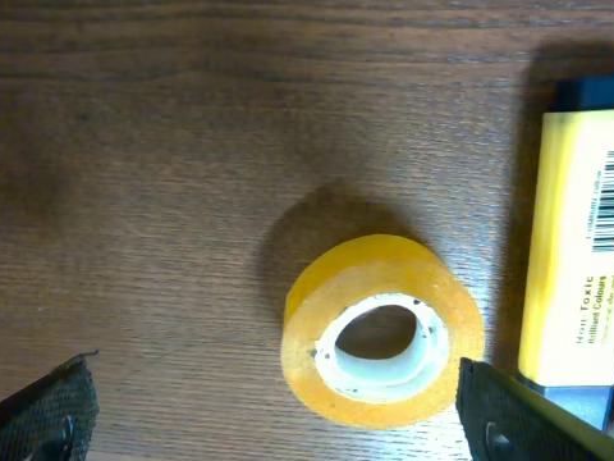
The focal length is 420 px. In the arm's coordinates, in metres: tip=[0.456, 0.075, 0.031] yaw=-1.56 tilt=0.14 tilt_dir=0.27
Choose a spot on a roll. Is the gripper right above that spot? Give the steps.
Roll: at (379, 270)
Going straight down, the gripper lands at: (282, 334)
Gap right in the image ≈ 0.025 m
Gap up in the image ≈ 0.020 m
Image right, in the arm's axes = (cos(yaw), sin(yaw)) = (cos(-1.56), sin(-1.56)) = (0.011, -1.000)
Image up, in the arm's axes = (-sin(yaw), cos(yaw)) = (1.000, 0.011)
Move = gap right · image right + gap up · image up = 0.025 · (0.011, -1.000) + 0.020 · (1.000, 0.011) = (0.020, -0.025) m
Target = tip + move = (0.456, 0.075) + (0.020, -0.025) = (0.476, 0.050) m
Distance to move = √(0.020² + (-0.025)²) = 0.032 m
Lined up (within 0.02 m)? 0.032 ≥ 0.02, so no
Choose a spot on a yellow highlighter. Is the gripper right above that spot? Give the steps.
Yellow highlighter: at (606, 119)
Going straight down, the gripper lands at: (282, 334)
Gap right in the image ≈ 0.076 m
Gap up in the image ≈ 0.057 m
Image right, in the arm's axes = (cos(yaw), sin(yaw)) = (cos(-1.56), sin(-1.56)) = (0.011, -1.000)
Image up, in the arm's axes = (-sin(yaw), cos(yaw)) = (1.000, 0.011)
Move = gap right · image right + gap up · image up = 0.076 · (0.011, -1.000) + 0.057 · (1.000, 0.011) = (0.058, -0.075) m
Target = tip + move = (0.456, 0.075) + (0.058, -0.075) = (0.514, 0.000) m
Distance to move = √(0.058² + (-0.075)²) = 0.095 m
Lined up (within 0.02 m)? 0.095 ≥ 0.02, so no
